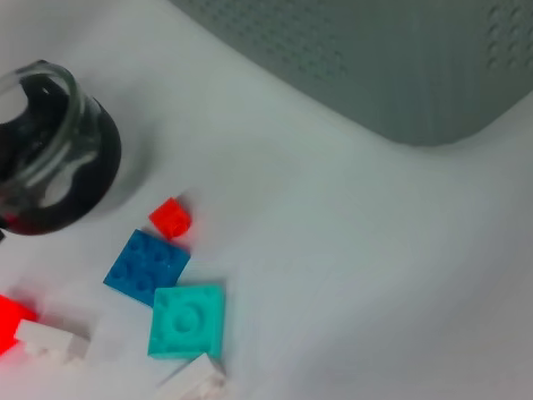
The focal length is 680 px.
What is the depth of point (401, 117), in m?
0.295
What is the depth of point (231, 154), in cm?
36.0
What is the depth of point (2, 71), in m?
0.444
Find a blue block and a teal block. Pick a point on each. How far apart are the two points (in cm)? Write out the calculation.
Blue block: at (151, 263), depth ≈ 33.4 cm
Teal block: at (188, 315), depth ≈ 31.5 cm
Offset across the image ≈ 3.0 cm
Depth offset = 33.4 - 31.5 = 1.9 cm
Total distance = √(offset across the image² + depth offset²) = √(3.0² + 1.9²) = 3.6 cm
